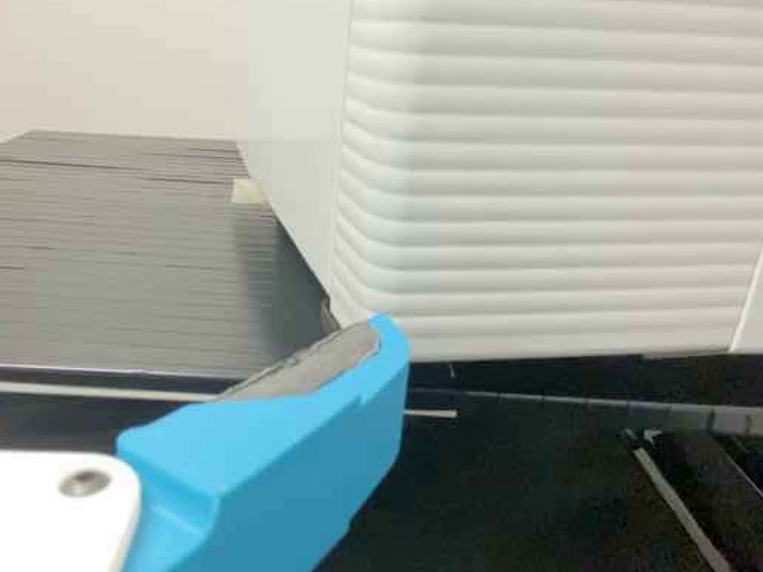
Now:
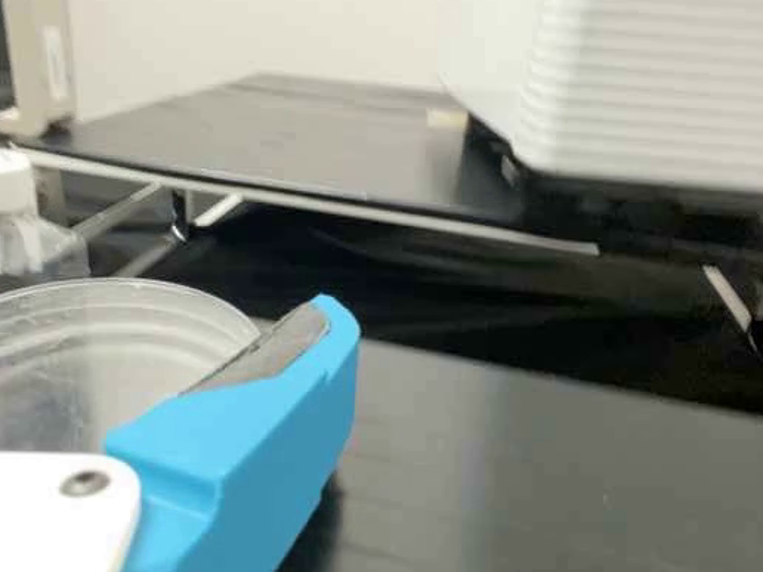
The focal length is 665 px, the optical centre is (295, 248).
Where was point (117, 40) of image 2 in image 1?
out of view
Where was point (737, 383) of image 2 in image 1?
[604, 475]
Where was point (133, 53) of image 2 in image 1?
out of view
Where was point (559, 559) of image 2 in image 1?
out of view
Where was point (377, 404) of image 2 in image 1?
out of view
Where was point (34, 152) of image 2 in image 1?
out of view
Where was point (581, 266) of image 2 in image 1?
hidden
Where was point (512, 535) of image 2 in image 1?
out of view
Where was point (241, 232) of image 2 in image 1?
hidden
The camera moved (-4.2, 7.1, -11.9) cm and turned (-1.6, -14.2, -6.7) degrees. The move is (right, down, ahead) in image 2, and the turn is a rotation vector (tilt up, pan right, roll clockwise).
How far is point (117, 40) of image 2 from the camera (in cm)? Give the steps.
Match in image 1: out of view, so can't triangulate
Estimated depth ≈ 116.5 cm
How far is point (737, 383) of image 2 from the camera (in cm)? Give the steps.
Match in image 1: (604, 475)
Lens distortion: small
With the camera's turn undone = (604, 475) rotated by (1.6, 14.2, 6.7) degrees = (796, 539)
Parallax in y = 539 - 383 = 156 px
Pixels from centre = 539 - 248 = 291 px
Depth = (focal length * move down - pixels from centre * move ahead) / parallax = (665 * 7.1 - 291 * (-11.9)) / 156 = (4721.5 - (-3462.9)) / 156 = 8184.4 / 156 = 52.5 cm
